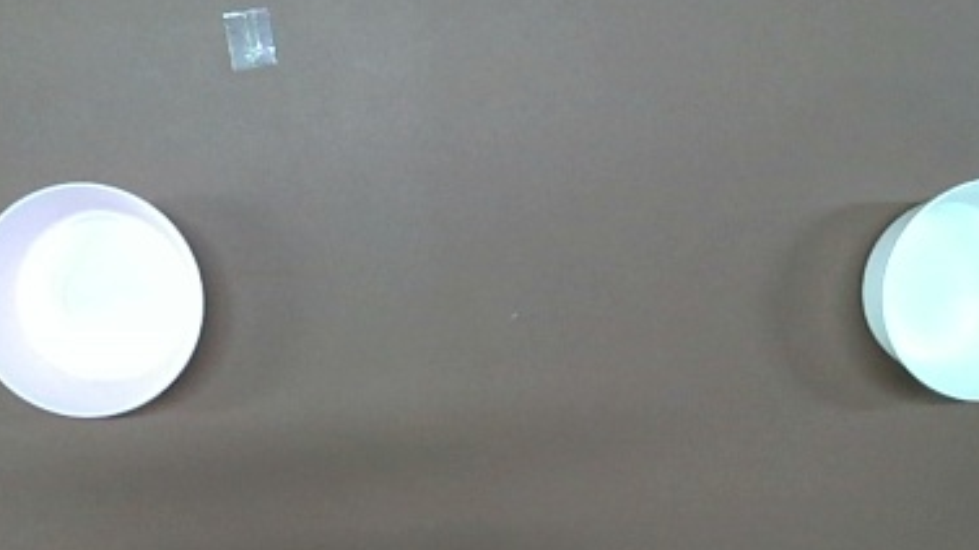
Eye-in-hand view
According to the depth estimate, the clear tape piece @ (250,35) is 54 cm from the camera.
